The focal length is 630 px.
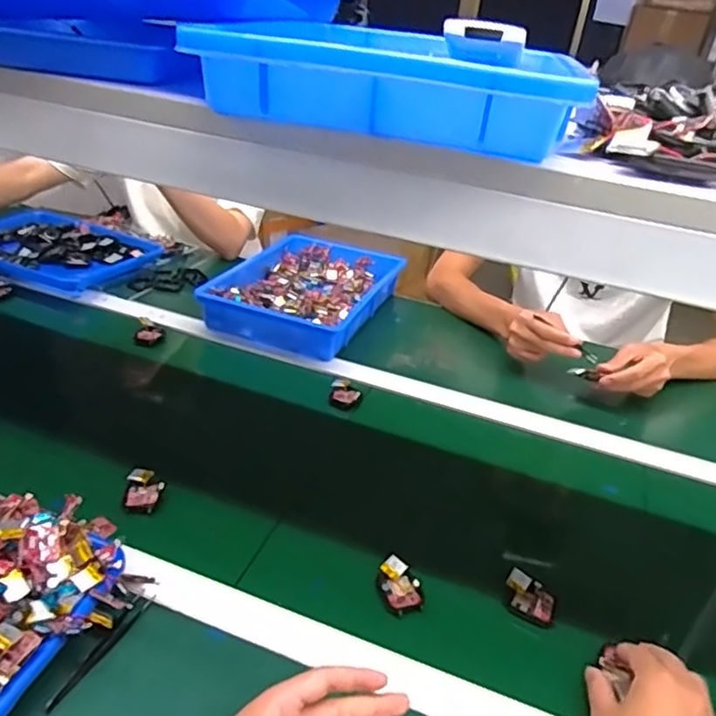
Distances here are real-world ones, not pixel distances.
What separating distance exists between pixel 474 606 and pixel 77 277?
79.5 cm

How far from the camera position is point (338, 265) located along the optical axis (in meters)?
1.170

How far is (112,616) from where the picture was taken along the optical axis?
0.516 m

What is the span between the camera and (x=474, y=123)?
0.322m

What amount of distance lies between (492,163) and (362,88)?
7.9 cm

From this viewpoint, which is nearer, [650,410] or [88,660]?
[88,660]

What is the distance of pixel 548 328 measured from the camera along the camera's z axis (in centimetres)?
89.2

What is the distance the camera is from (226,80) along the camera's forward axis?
0.337 meters

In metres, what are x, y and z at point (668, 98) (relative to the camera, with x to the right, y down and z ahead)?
(0.186, -0.156, 0.376)

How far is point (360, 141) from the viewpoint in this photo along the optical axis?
0.350 m

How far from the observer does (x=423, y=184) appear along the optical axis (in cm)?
35.4

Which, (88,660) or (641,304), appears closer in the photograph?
(88,660)

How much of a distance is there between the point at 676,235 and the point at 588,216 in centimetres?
4.4

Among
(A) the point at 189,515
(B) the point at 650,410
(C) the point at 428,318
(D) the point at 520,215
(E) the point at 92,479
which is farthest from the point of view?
(C) the point at 428,318

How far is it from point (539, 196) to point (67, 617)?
0.461 meters

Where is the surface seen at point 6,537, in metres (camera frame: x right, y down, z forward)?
(-0.283, 0.144, 0.505)

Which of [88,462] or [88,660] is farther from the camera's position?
[88,462]

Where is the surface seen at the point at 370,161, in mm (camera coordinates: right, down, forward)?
(7, -111, 355)

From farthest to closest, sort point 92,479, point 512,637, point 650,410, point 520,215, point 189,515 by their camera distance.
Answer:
point 650,410 > point 92,479 > point 189,515 > point 512,637 > point 520,215

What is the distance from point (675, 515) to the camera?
729mm

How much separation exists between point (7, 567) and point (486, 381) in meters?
0.712

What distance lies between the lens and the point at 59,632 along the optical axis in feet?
1.547

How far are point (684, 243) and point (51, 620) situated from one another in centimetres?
50.6
